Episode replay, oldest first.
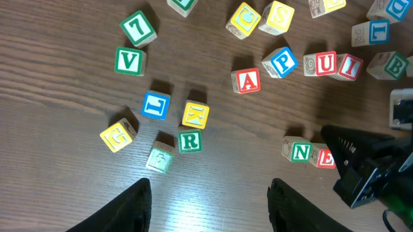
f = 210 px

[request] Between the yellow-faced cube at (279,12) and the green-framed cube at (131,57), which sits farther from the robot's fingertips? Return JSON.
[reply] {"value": "yellow-faced cube"}
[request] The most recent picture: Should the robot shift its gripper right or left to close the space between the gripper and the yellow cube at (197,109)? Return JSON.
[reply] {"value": "left"}
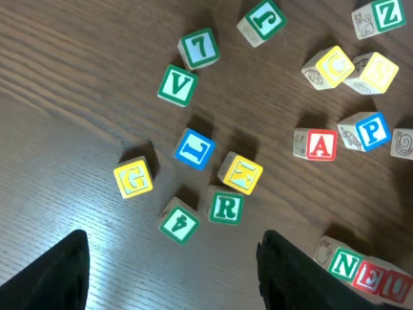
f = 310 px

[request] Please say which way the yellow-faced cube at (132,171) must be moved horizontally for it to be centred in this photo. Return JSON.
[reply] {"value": "right"}
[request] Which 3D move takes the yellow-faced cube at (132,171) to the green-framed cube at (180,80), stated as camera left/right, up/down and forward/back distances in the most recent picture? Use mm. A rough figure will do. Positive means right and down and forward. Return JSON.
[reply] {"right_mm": 45, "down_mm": -84, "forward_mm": -4}
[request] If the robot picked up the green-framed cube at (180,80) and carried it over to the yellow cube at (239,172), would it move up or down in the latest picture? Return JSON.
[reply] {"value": "down"}
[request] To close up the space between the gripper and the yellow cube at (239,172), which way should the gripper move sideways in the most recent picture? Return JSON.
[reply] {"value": "right"}
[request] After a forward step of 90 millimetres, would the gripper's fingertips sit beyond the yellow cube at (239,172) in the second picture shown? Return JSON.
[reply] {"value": false}
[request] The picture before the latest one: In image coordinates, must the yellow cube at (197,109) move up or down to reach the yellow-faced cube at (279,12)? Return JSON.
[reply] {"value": "up"}
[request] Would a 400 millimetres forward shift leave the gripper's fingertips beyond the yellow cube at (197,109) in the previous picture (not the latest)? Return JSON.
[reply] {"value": true}
